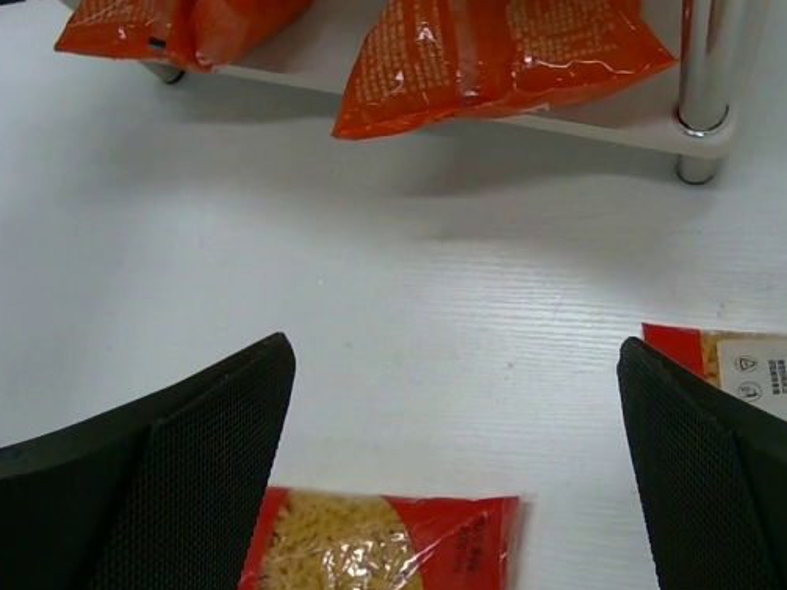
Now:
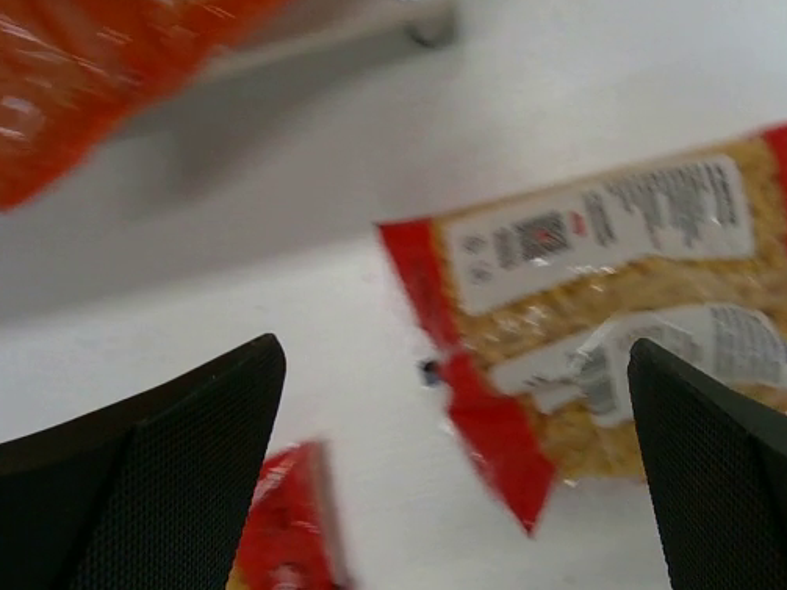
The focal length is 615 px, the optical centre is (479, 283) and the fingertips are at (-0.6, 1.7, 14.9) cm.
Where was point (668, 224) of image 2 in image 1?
out of view
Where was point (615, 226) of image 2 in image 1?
out of view
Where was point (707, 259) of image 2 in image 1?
out of view
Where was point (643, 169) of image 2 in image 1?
out of view
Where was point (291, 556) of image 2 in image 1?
out of view
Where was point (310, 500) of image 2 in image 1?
[502, 553]
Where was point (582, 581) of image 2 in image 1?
out of view
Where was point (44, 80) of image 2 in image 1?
[422, 69]
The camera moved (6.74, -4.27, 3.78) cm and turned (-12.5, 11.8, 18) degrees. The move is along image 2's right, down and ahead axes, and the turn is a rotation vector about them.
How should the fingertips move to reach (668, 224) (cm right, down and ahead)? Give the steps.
Match in image 1: out of view, so can't triangulate
Depth ~ 27.2 cm
Right of the camera = (x - centre x) * depth / focal length = (668 - 479) * 27.2 / 615 = 8.4 cm
Down from the camera = (y - centre y) * depth / focal length = (224 - 283) * 27.2 / 615 = -2.6 cm
Offset = (right, down, depth) - fingertips = (8.4, -2.6, 27.2) - (-0.6, 1.7, 14.9) = (9.0, -4.3, 12.3) cm
Between the fingers? no
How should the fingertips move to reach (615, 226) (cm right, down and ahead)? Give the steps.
Match in image 1: out of view, so can't triangulate
Depth ~ 26.9 cm
Right of the camera = (x - centre x) * depth / focal length = (615 - 479) * 26.9 / 615 = 5.9 cm
Down from the camera = (y - centre y) * depth / focal length = (226 - 283) * 26.9 / 615 = -2.5 cm
Offset = (right, down, depth) - fingertips = (5.9, -2.5, 26.9) - (-0.6, 1.7, 14.9) = (6.5, -4.2, 12.0) cm
Between the fingers? no
